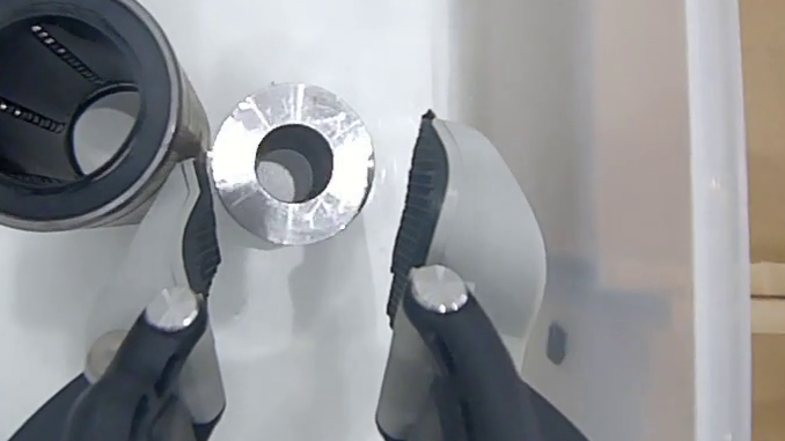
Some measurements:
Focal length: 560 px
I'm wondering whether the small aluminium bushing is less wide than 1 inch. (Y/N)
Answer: N.
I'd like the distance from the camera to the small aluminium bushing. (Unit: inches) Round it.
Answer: Around 6 inches.
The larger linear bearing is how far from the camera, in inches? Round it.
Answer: Maybe 6 inches.
